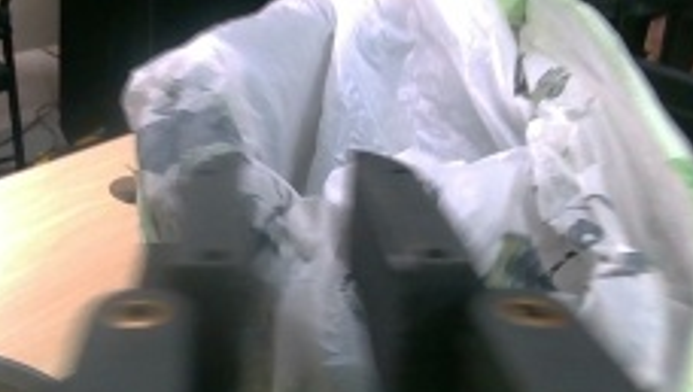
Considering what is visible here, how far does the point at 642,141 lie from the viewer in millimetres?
135

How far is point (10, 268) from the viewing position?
465 millimetres

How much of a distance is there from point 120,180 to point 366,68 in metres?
0.491

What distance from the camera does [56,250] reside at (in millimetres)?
496

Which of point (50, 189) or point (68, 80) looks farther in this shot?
point (68, 80)

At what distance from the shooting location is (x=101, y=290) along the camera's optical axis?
474mm

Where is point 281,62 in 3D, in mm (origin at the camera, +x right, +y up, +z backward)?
(-17, 33, -161)

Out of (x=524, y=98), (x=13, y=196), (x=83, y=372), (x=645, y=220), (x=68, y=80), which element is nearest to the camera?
(x=83, y=372)

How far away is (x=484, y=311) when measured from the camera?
78mm

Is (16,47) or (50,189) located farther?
(16,47)

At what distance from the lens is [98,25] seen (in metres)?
1.542

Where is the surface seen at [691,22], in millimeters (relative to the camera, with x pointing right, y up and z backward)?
(144, 74, -304)

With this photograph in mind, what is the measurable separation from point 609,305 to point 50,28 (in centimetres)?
195.6

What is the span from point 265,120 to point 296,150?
1.0cm

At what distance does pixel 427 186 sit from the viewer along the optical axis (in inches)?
4.05

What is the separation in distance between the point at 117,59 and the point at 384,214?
66.58 inches

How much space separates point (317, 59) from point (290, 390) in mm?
89

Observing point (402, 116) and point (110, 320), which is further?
point (402, 116)

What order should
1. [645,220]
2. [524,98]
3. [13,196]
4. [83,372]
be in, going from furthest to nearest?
[13,196], [524,98], [645,220], [83,372]

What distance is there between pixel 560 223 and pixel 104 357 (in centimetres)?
8.9

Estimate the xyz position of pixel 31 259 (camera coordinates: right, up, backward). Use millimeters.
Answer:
(-243, -50, -479)

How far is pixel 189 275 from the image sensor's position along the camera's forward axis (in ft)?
0.264

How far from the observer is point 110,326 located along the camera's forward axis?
6.7 centimetres
